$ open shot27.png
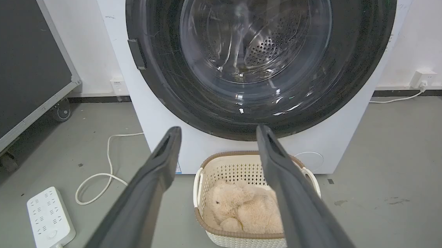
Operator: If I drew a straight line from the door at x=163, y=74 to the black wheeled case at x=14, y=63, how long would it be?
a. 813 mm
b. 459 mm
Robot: a.
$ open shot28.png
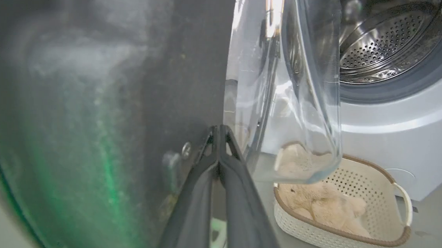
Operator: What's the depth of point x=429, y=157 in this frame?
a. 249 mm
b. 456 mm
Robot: b.
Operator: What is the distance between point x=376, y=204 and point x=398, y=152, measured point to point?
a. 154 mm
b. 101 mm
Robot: a.
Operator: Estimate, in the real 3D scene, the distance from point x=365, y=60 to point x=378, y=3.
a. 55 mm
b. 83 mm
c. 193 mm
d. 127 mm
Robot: c.
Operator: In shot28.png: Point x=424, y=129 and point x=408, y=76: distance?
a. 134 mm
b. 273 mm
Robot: a.
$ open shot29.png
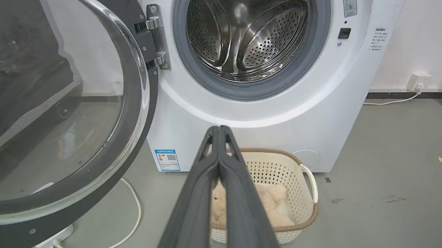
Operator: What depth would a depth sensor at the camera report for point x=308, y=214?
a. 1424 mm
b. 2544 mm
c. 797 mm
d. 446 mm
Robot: d.
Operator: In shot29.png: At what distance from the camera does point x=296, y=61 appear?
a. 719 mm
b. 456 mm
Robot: b.
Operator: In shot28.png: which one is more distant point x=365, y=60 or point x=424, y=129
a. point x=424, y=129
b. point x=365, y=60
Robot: b.
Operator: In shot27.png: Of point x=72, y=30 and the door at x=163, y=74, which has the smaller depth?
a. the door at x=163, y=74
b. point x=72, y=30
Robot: a.
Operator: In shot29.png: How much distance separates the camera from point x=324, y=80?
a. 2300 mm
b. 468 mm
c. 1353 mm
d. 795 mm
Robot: b.
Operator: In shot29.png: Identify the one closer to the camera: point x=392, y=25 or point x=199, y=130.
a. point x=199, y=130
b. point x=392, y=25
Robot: b.
